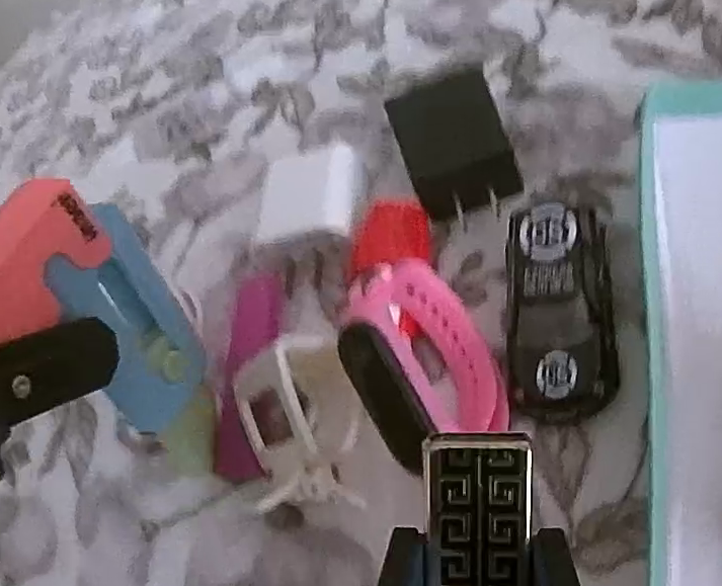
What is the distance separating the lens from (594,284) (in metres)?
0.171

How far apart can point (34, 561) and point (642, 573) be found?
0.244 metres

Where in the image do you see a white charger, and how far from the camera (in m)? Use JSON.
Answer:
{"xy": [309, 195], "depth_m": 0.230}

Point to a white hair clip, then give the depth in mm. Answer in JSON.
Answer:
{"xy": [298, 430], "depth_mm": 160}

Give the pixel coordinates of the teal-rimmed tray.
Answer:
(663, 379)

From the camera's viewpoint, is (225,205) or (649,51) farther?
(225,205)

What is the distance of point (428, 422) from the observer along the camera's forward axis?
15.0 cm

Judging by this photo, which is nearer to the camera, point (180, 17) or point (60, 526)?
point (60, 526)

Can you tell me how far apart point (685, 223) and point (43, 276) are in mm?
192

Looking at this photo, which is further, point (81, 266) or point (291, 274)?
point (291, 274)

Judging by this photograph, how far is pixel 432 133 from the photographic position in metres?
0.221

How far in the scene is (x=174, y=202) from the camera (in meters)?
0.313

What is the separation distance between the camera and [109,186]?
355 millimetres

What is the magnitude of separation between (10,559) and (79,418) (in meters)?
0.076

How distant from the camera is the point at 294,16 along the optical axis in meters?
0.378

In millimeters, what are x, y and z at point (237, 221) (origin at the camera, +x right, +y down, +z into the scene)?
(-57, -34, 282)

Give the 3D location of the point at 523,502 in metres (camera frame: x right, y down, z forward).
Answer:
(0.029, 0.038, 0.105)

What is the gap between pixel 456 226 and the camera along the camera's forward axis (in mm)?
227

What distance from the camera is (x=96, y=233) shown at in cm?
15.5

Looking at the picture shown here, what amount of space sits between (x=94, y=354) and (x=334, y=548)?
0.093 m
